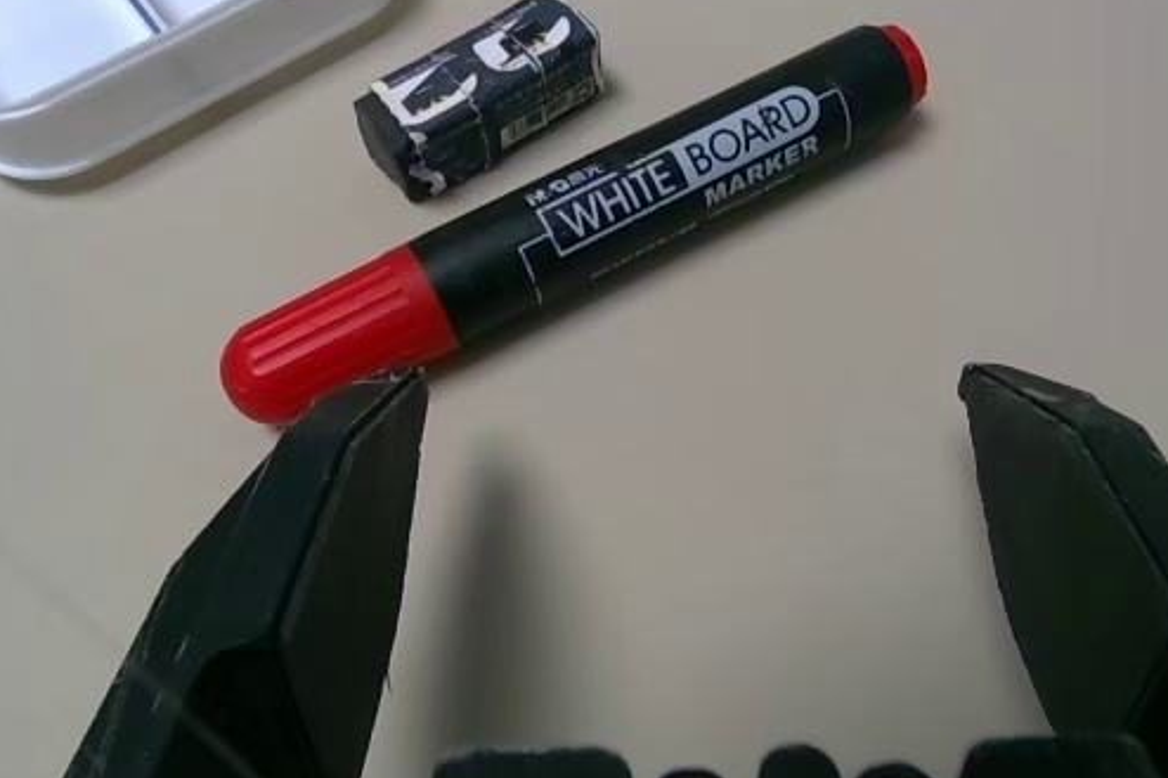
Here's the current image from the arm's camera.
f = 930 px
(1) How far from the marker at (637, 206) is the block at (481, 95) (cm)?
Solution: 3.5 cm
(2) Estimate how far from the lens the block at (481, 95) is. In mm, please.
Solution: 154 mm
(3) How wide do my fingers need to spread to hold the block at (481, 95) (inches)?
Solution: 0.8 in
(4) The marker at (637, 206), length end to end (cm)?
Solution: 12.4 cm
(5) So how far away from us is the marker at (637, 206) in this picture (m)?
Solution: 0.143 m
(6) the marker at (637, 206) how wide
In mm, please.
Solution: 18 mm
